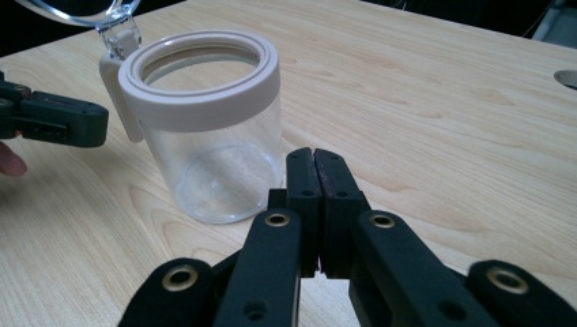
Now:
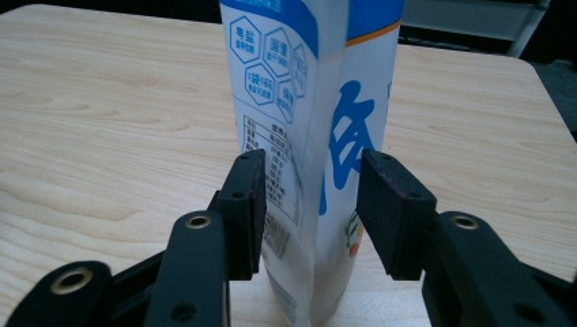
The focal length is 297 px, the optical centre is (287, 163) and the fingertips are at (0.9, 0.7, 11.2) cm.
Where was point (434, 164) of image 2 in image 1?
out of view
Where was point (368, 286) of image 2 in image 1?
out of view
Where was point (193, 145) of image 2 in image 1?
[454, 137]
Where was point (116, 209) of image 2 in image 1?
[386, 179]
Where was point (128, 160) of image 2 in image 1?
[385, 134]
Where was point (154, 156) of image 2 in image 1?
[412, 137]
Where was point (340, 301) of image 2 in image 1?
out of view
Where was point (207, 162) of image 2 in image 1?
[474, 159]
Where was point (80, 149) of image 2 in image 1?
[334, 111]
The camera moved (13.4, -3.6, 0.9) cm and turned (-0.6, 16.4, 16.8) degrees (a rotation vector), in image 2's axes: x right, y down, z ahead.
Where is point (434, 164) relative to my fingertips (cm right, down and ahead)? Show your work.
In image 1: out of view, so can't triangulate
Estimated depth ≈ 24.1 cm
Right of the camera = (x - centre x) * depth / focal length = (434 - 287) * 24.1 / 297 = 11.9 cm
Down from the camera = (y - centre y) * depth / focal length = (164 - 163) * 24.1 / 297 = 0.1 cm
From the fingertips = (right, down, depth) - fingertips = (11.9, 0.1, 24.1) - (0.9, 0.7, 11.2) = (11.0, -0.6, 12.9) cm
Between the fingers? no
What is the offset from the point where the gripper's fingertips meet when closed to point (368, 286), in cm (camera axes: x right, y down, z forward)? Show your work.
In image 1: out of view, so can't triangulate
Estimated depth ≈ 17.3 cm
Right of the camera = (x - centre x) * depth / focal length = (368 - 287) * 17.3 / 297 = 4.7 cm
Down from the camera = (y - centre y) * depth / focal length = (286 - 163) * 17.3 / 297 = 7.2 cm
From the fingertips = (right, down, depth) - fingertips = (4.7, 7.2, 17.3) - (0.9, 0.7, 11.2) = (3.8, 6.5, 6.1) cm
Between the fingers? no
